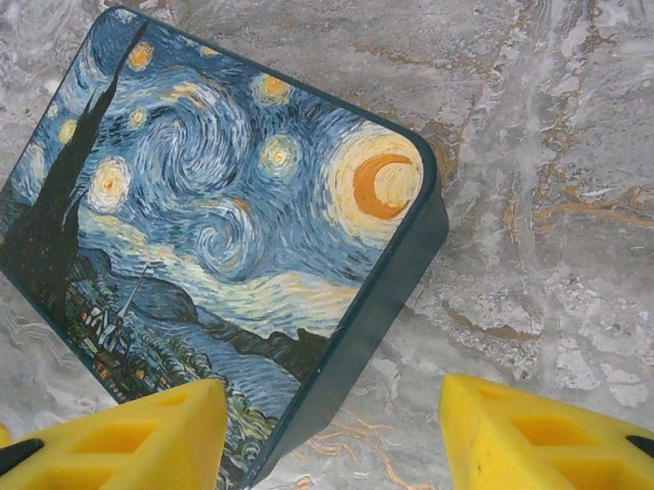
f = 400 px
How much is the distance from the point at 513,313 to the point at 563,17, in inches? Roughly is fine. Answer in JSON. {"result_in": 5}
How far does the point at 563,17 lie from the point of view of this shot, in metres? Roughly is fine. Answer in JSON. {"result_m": 0.18}
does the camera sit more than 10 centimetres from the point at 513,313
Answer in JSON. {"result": true}
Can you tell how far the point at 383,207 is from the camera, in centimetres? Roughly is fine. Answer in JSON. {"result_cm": 12}
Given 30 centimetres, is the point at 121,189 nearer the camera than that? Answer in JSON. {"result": true}
